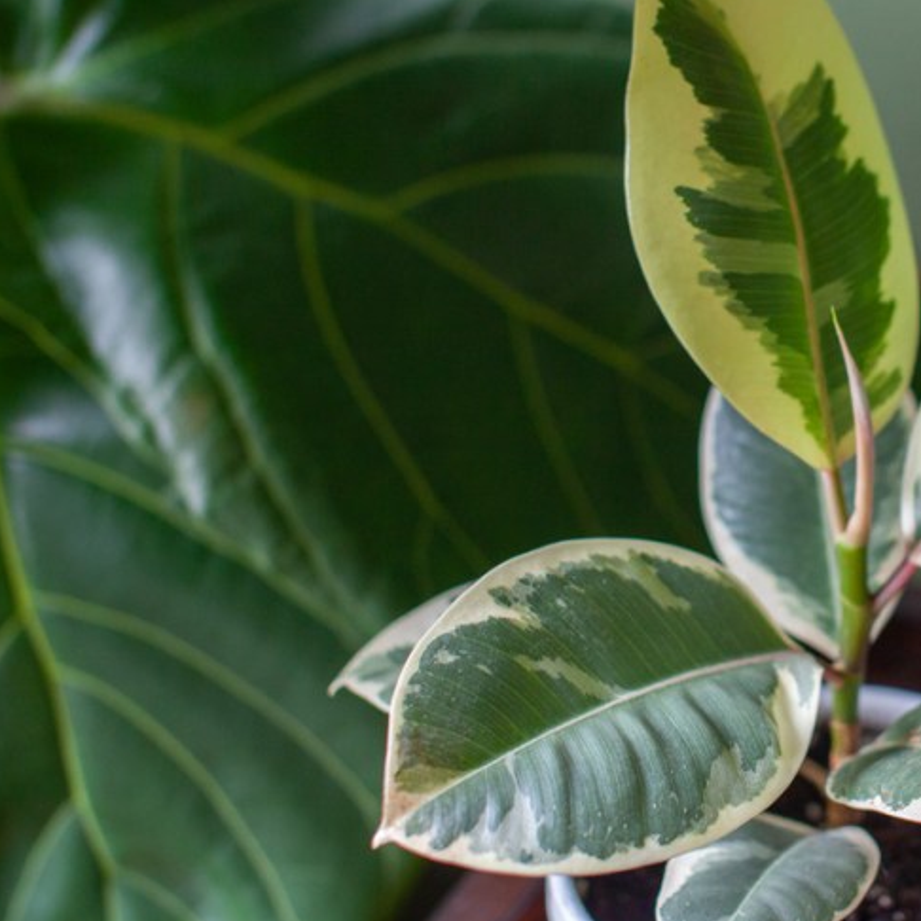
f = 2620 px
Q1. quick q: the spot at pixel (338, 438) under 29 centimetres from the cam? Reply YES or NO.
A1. NO

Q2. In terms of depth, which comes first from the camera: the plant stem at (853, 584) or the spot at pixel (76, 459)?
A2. the plant stem at (853, 584)

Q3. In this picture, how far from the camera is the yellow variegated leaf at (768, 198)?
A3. 55.5 centimetres

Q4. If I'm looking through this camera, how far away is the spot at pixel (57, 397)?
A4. 74.1 centimetres

